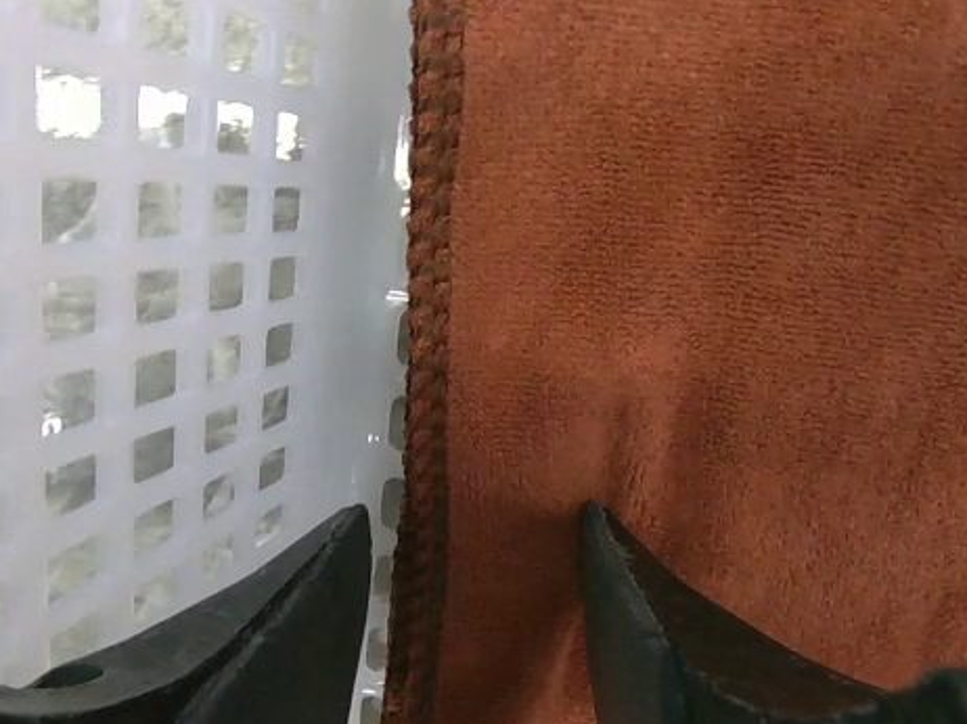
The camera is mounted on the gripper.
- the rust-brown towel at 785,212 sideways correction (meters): 0.05 right
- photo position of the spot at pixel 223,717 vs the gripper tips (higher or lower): lower
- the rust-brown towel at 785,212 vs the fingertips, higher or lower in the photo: higher
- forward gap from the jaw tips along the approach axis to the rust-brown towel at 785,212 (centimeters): 2
